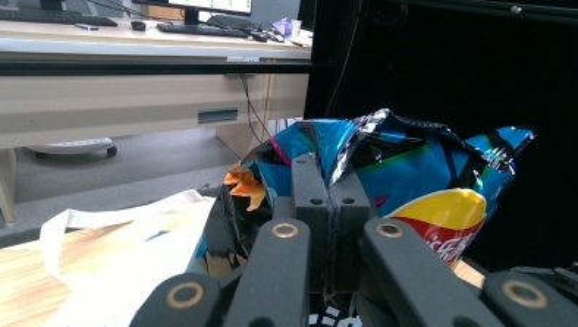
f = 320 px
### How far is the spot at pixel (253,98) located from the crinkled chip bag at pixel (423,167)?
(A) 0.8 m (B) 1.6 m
(B)

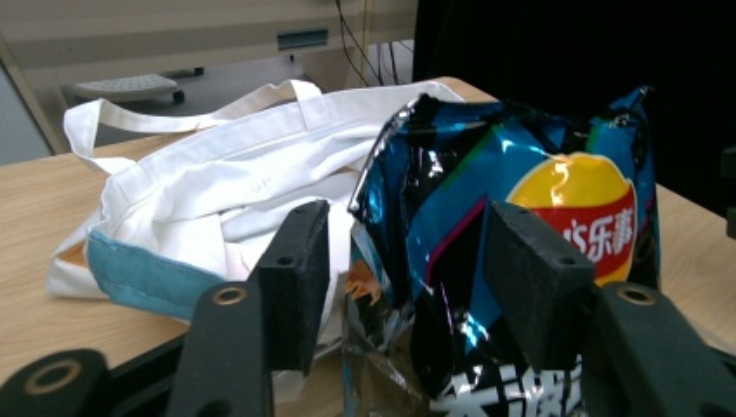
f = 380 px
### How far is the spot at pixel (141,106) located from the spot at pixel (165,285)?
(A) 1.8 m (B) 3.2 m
(A)

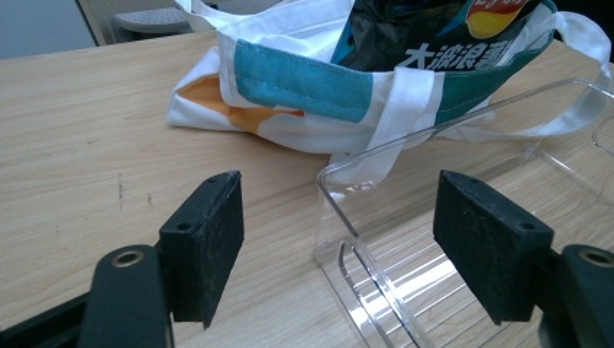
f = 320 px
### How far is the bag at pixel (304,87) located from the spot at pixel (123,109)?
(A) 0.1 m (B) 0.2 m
(B)

